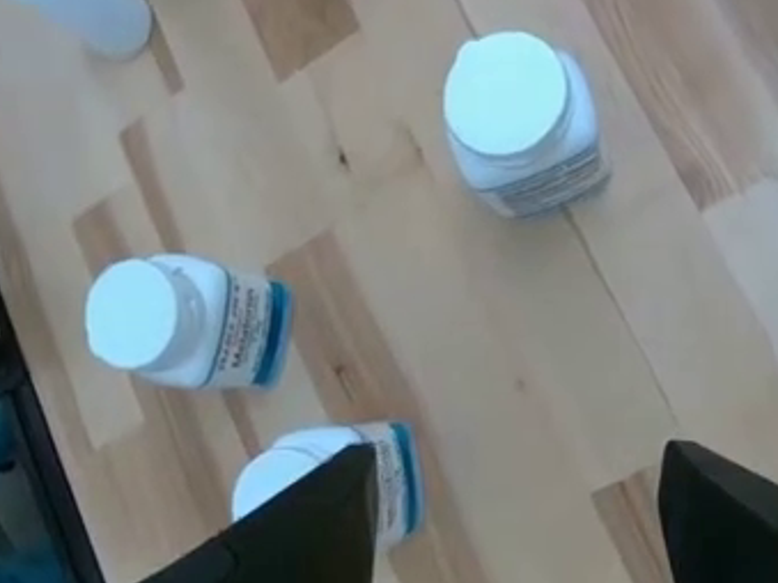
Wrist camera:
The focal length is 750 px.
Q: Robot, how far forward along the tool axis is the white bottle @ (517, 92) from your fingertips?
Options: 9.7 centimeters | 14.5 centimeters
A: 14.5 centimeters
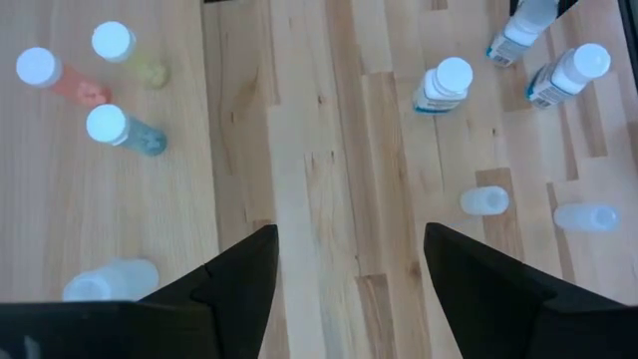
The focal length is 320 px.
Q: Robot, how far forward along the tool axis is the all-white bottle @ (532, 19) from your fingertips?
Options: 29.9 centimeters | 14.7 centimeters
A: 29.9 centimeters
